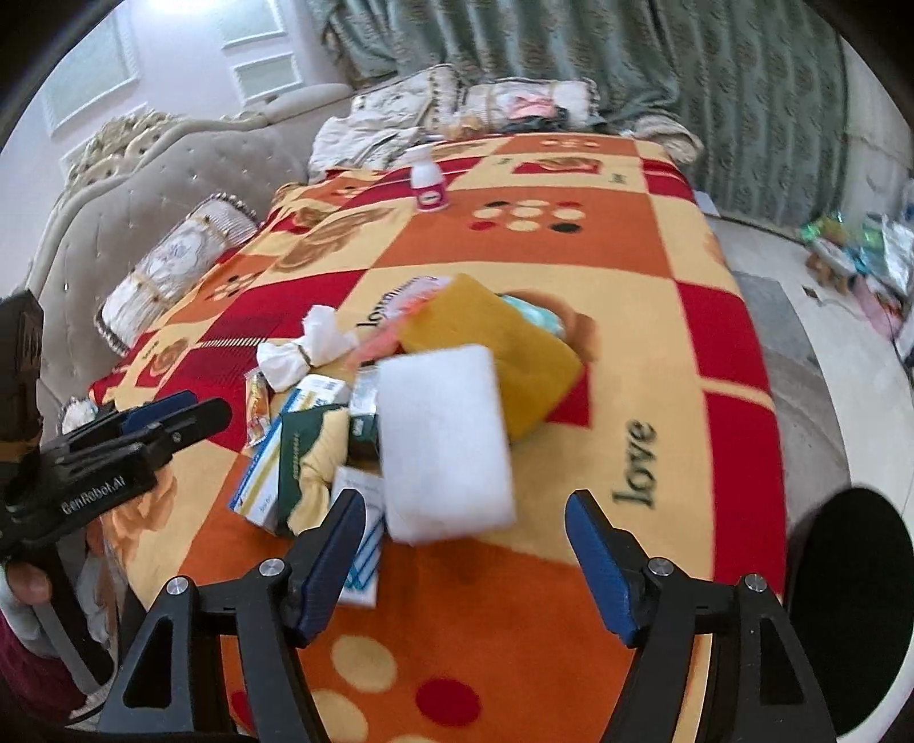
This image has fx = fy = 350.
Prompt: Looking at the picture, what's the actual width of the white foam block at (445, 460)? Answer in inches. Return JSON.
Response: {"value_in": 2.1}

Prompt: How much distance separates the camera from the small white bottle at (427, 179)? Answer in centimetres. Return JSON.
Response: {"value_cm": 43.4}

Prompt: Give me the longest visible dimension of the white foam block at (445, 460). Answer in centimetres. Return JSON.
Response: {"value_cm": 8.5}

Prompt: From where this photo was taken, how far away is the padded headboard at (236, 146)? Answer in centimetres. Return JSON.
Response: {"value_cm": 92.5}

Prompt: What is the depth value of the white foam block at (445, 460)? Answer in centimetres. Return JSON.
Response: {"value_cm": 14.8}

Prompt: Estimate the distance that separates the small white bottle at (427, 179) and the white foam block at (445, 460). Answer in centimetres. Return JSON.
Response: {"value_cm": 45.6}

